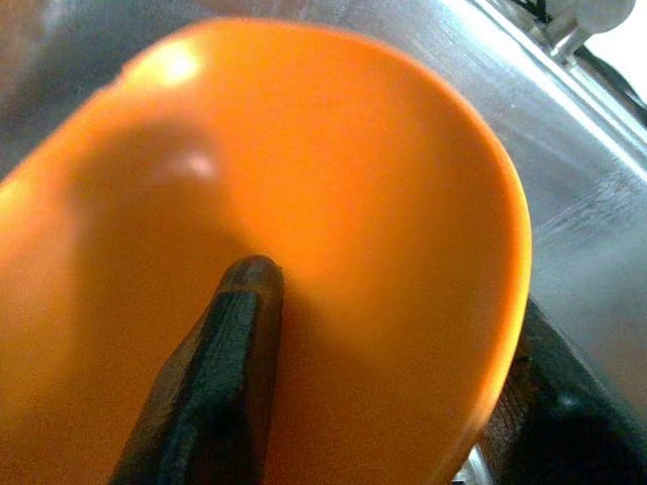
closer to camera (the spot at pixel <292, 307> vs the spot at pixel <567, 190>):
the spot at pixel <292, 307>
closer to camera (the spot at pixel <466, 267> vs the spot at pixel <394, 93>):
the spot at pixel <466, 267>
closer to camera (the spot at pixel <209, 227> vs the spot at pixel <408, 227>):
the spot at pixel <408, 227>
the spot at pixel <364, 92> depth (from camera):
0.109 metres
